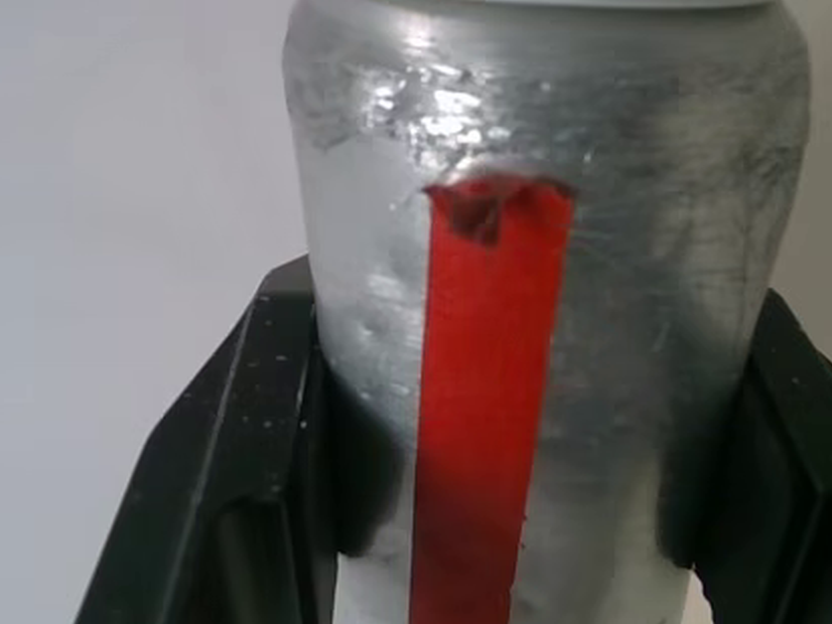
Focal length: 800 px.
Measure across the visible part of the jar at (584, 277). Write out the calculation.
Actual size ≈ 3.9 cm
Endpoints: (308, 258), (766, 291)
Size in the image = √((766 − 308)² + (291 − 258)²) = 459 px
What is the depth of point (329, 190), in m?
0.06
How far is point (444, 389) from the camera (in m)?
0.06
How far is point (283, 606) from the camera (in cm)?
6.5
